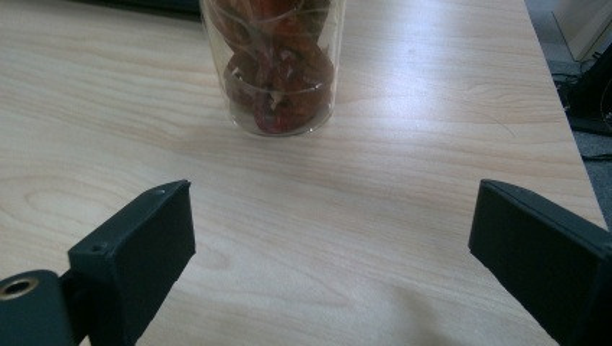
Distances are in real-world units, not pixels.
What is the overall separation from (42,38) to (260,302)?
0.889 feet

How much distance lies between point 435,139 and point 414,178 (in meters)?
0.032

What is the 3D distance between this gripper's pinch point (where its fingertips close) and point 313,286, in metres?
0.037

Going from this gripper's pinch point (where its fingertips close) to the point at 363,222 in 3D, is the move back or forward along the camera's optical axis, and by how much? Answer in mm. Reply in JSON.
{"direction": "forward", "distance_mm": 24}

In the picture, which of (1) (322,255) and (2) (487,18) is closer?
(1) (322,255)

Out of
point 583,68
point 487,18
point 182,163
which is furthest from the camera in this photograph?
point 583,68

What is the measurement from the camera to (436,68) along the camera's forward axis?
8.42 inches

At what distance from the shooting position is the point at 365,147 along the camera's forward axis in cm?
16.5

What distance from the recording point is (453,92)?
0.644 ft

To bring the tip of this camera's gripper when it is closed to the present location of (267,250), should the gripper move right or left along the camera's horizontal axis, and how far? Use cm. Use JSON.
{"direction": "left", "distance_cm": 2.4}

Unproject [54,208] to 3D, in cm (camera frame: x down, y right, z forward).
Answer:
(1.6, -11.4, 14.1)

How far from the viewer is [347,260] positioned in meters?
0.125

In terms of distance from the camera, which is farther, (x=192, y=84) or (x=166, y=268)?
(x=192, y=84)

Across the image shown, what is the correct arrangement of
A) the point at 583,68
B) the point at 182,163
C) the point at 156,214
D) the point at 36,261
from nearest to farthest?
the point at 156,214 < the point at 36,261 < the point at 182,163 < the point at 583,68

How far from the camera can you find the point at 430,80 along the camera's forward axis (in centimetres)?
20.5

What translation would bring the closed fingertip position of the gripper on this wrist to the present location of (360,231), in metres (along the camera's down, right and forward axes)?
(0.018, 0.014, 0.021)

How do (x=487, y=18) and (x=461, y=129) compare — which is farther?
(x=487, y=18)

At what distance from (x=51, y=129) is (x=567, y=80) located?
5.232 ft

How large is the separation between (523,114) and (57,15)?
1.193ft

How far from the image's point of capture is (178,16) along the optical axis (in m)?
0.263

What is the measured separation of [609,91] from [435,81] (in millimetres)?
1285

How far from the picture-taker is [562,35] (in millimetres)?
1503

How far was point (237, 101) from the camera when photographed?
159mm

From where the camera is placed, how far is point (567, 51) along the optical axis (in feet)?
4.651

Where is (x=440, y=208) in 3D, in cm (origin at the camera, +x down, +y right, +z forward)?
(1.6, 6.1, 14.1)

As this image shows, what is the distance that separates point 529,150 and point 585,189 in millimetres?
30

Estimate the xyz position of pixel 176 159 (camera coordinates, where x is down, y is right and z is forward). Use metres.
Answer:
(-0.007, -0.066, 0.160)
